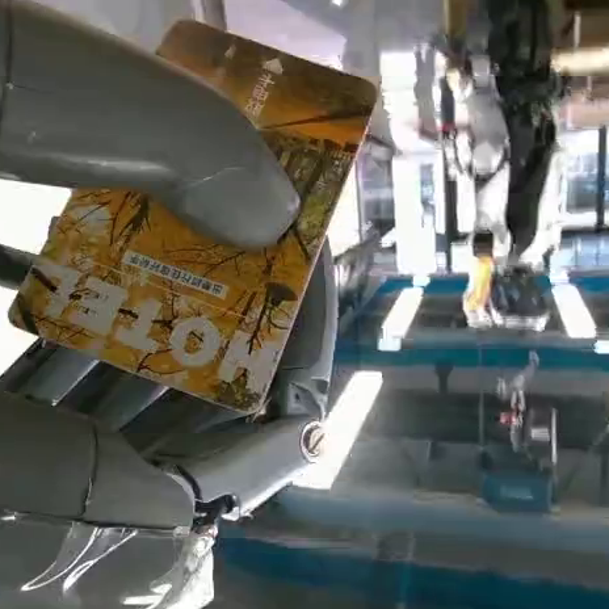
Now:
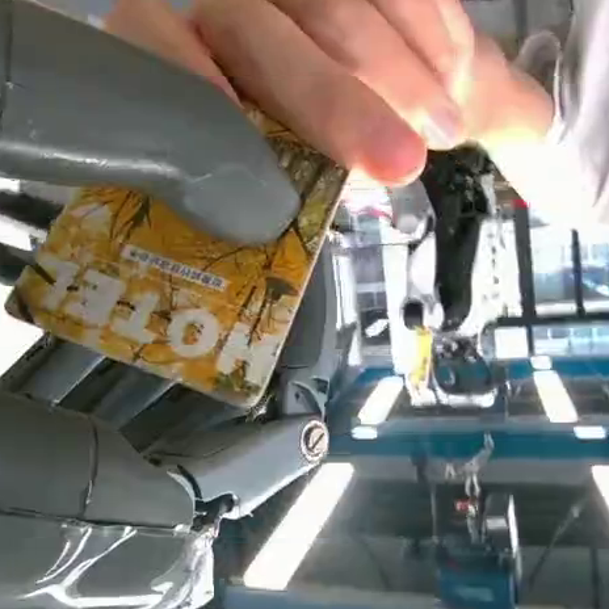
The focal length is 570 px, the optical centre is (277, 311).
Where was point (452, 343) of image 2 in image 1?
[510, 268]
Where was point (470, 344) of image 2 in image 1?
[529, 269]
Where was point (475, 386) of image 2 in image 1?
[529, 309]
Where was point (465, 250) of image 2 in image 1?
[535, 180]
